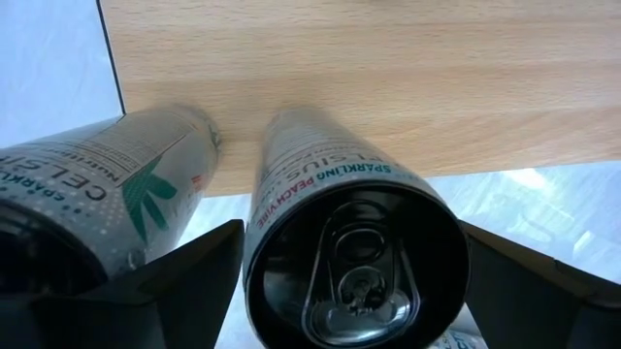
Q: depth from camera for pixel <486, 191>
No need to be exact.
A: 31 cm
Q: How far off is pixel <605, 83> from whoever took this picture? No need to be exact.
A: 24 cm
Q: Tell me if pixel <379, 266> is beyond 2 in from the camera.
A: yes
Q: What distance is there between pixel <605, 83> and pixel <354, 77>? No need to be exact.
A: 20 cm
